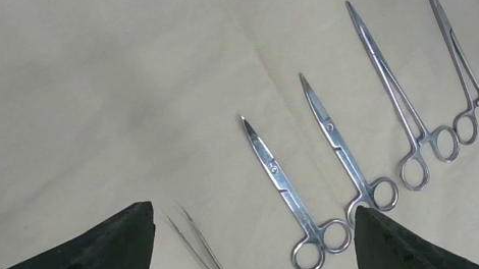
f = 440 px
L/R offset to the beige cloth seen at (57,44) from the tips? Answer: Left 12.2 cm
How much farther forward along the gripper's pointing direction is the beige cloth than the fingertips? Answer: Around 14.6 cm
